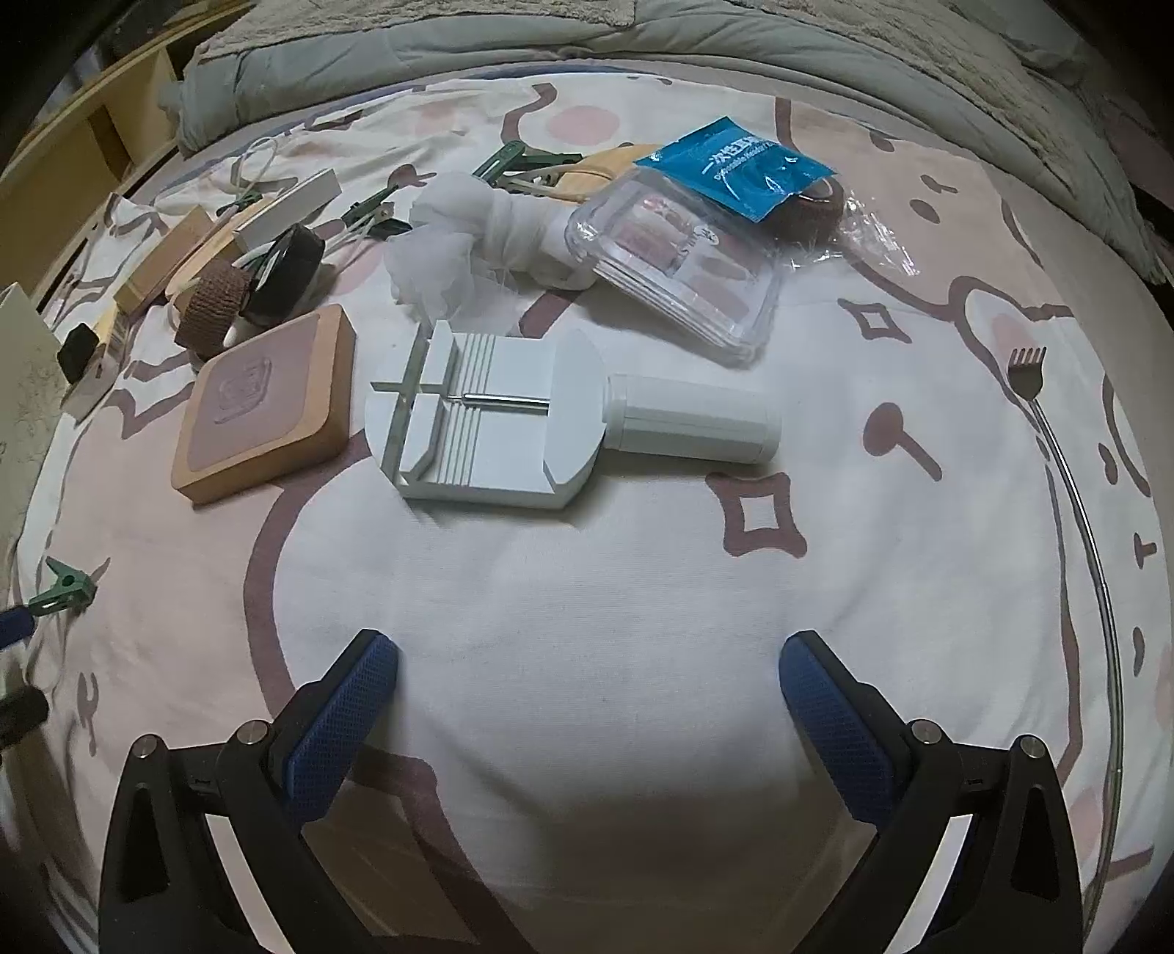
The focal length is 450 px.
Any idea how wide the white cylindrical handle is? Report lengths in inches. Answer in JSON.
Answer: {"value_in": 0.7}
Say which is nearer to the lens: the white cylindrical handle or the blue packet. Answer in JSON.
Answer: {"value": "white cylindrical handle"}
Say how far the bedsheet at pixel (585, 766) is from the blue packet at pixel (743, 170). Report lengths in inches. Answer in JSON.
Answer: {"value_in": 8.3}
